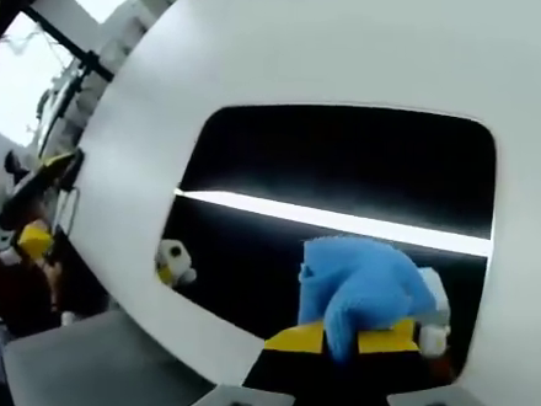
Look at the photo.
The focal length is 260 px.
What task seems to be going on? Wiping a dark, shiny panel
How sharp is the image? Somewhat blurry
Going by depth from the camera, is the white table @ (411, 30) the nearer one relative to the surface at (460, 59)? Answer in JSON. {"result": false}
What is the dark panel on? The dark panel is on a white surface.
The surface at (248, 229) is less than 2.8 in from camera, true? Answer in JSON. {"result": false}
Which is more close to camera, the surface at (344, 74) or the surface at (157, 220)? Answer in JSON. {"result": "surface at (344, 74)"}
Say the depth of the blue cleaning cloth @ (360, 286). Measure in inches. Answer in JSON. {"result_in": 3.5}
